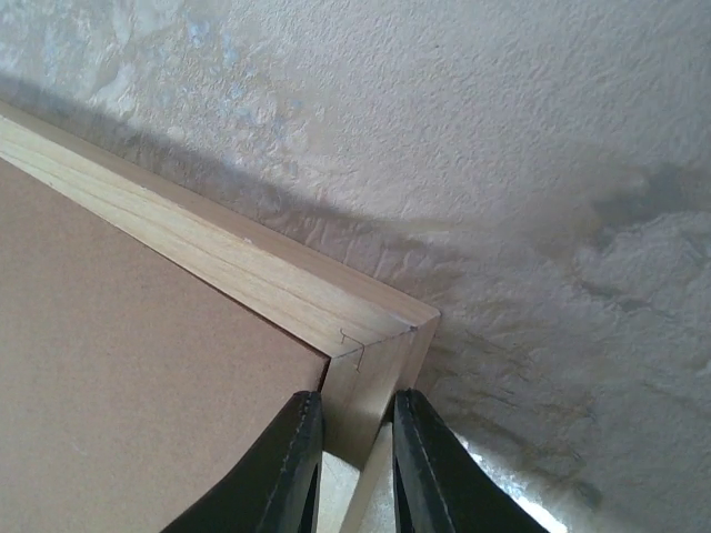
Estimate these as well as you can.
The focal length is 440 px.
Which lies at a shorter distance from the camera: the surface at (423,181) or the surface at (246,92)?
The surface at (423,181)
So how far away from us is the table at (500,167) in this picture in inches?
3.4 inches
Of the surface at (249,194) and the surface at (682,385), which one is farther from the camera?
The surface at (249,194)
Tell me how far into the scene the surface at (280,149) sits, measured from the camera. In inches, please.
4.4 inches
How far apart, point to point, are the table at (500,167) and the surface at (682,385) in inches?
2.0 inches
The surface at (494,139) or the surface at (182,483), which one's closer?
The surface at (494,139)
